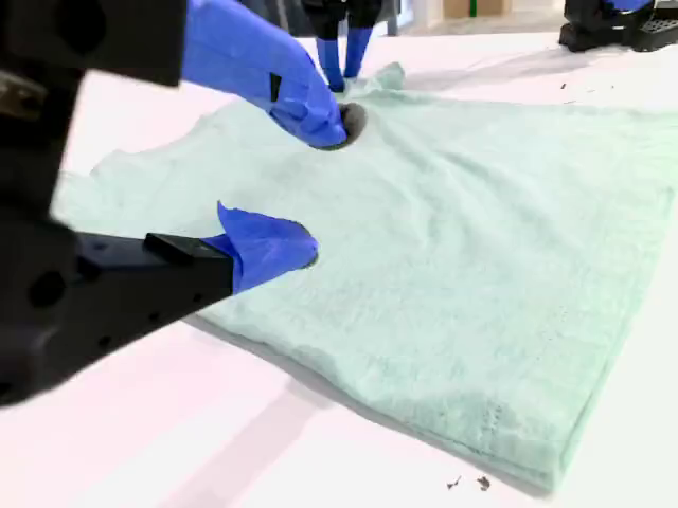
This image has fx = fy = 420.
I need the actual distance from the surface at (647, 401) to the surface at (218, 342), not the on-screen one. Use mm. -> 214mm.
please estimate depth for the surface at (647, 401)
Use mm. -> 178mm.
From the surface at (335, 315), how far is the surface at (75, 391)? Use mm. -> 150mm.
